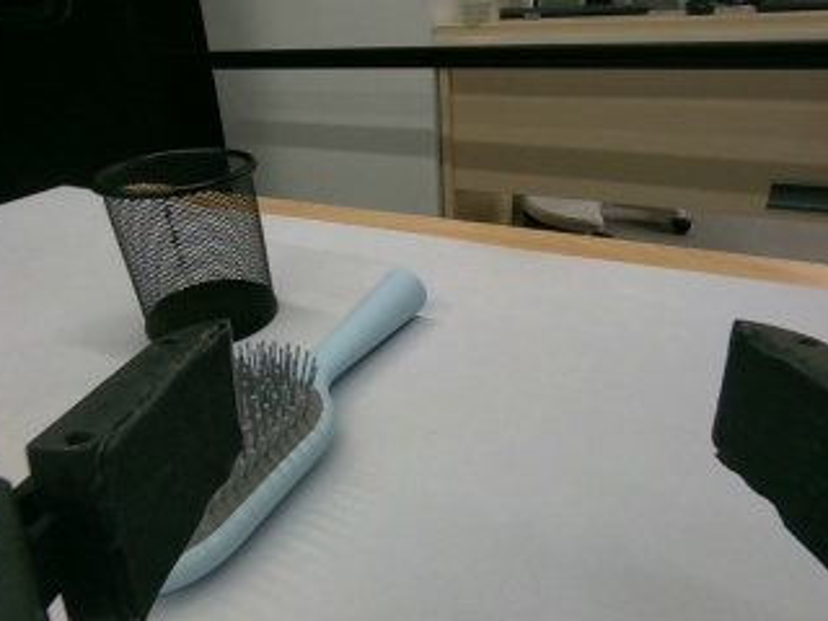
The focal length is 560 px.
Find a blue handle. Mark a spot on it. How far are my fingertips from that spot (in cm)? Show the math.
Where the fingertips would meet: pixel (470, 342), depth ≈ 11.2 cm
Blue handle: pixel (392, 304), depth ≈ 32.9 cm
Forward = object depth - fingertip depth = 32.9 - 11.2 = 21.7 cm
Right of the fingertips ≈ -2.9 cm
Down from the fingertips ≈ -1.0 cm
Distance = sqrt(forward^2 + right^2 + down^2) = sqrt(21.7^2 + (-2.9)^2 + (-1.0)^2) = 21.9 cm
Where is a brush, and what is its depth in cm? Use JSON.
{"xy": [288, 376], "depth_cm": 25.0}
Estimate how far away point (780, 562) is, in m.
0.191
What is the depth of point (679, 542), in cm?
20.1
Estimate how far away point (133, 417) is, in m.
0.067
